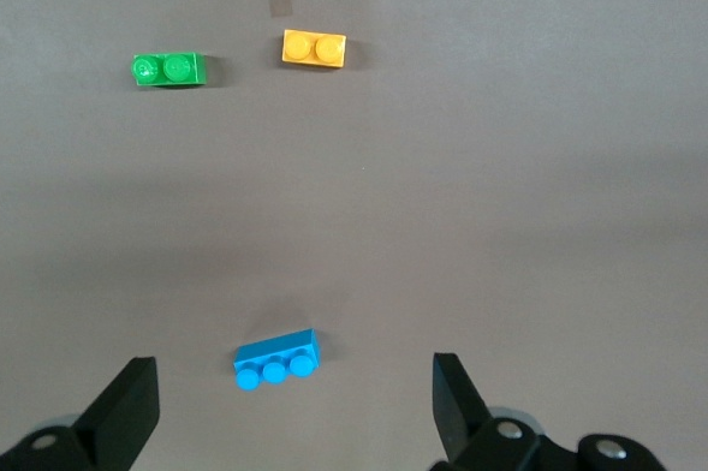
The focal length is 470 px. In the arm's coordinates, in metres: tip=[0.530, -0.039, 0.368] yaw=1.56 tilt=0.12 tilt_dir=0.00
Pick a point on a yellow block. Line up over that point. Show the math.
Yellow block: pixel (315, 51)
Going straight down, the gripper lands at: (317, 174)
Offset right in the picture ≈ 0.003 m
Offset up in the picture ≈ 0.133 m
Picture right, in the arm's axes = (cos(yaw), sin(yaw)) = (cos(1.56), sin(1.56)) = (0.011, 1.000)
Picture up, in the arm's axes = (-sin(yaw), cos(yaw)) = (-1.000, 0.011)
Move = offset right · picture right + offset up · picture up = 0.003 · (0.011, 1.000) + 0.133 · (-1.000, 0.011) = (-0.133, 0.004) m
New position = tip + move = (0.530, -0.039) + (-0.133, 0.004) = (0.397, -0.035) m
Distance to move = √((-0.133)² + 0.004²) = 0.133 m
Lined up before moving (within 0.02 m)? 0.133 ≥ 0.02, so no
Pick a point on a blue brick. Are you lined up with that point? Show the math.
Blue brick: pixel (275, 357)
Going straight down, the gripper lands at: (317, 174)
Offset right in the picture ≈ -0.054 m
Offset up in the picture ≈ -0.207 m
Picture right, in the arm's axes = (cos(yaw), sin(yaw)) = (cos(1.56), sin(1.56)) = (0.011, 1.000)
Picture up, in the arm's axes = (-sin(yaw), cos(yaw)) = (-1.000, 0.011)
Move = offset right · picture right + offset up · picture up = -0.054 · (0.011, 1.000) + (-0.207) · (-1.000, 0.011) = (0.206, -0.056) m
New position = tip + move = (0.530, -0.039) + (0.206, -0.056) = (0.736, -0.095) m
Distance to move = √(0.206² + (-0.056)²) = 0.213 m
Lined up (within 0.02 m)? 0.213 ≥ 0.02, so no
